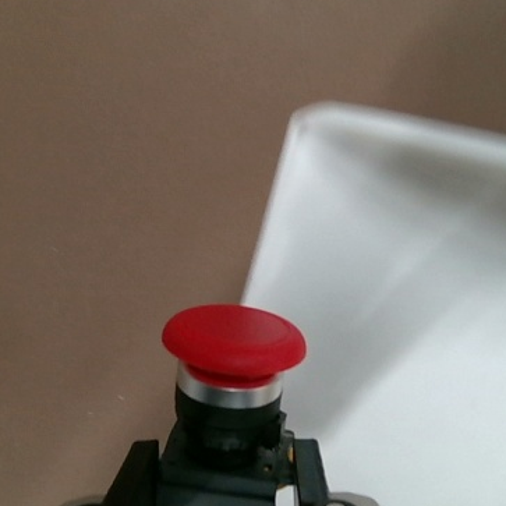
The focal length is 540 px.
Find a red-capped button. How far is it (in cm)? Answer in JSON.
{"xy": [226, 339], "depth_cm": 13.5}
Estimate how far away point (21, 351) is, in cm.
36.3
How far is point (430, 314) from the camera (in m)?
0.324
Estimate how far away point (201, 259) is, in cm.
34.7
